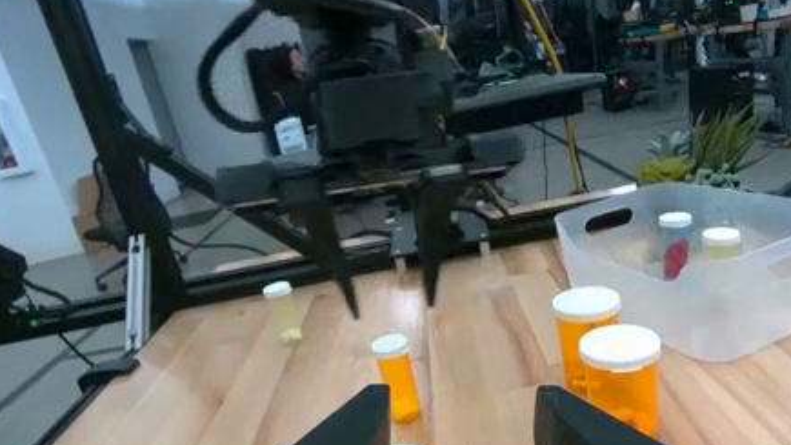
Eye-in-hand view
Someone wants to drag the orange translucent bottle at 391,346 to the white cap at 619,347. Do they drag it right or left in the picture? right
i'm wondering: would 9 cm forward leave the fingertips short of the white cap at 619,347? yep
